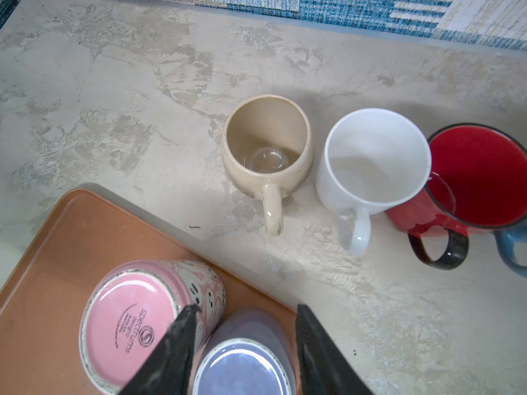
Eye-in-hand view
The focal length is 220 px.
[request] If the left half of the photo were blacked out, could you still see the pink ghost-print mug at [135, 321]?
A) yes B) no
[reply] B)
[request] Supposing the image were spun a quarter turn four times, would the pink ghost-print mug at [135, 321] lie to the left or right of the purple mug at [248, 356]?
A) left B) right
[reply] A)
